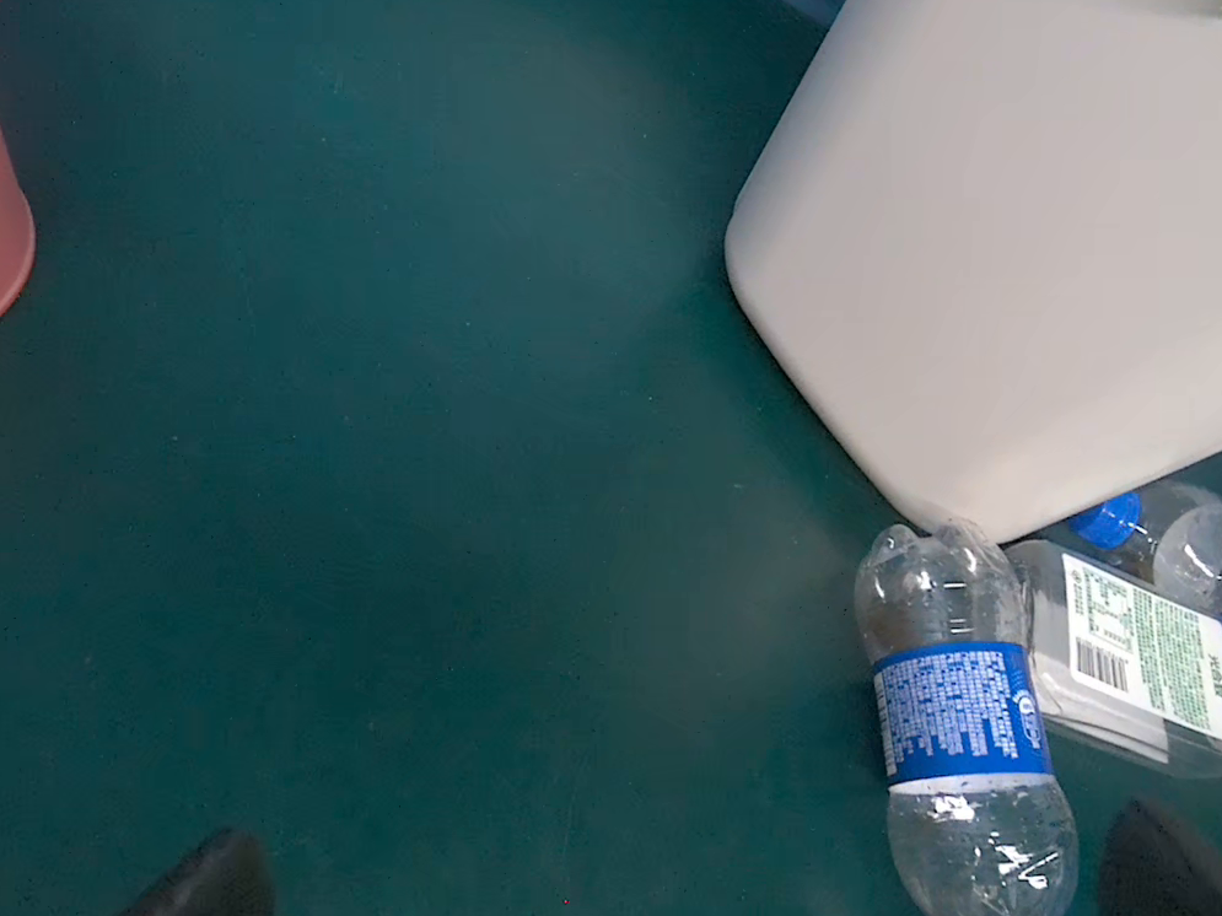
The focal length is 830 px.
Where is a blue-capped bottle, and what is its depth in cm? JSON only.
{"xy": [978, 815], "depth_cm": 27.4}
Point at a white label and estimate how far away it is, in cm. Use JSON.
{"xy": [1150, 652], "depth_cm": 34.7}
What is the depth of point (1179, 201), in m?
0.23
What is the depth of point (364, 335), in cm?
30.8
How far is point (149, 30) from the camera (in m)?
0.33
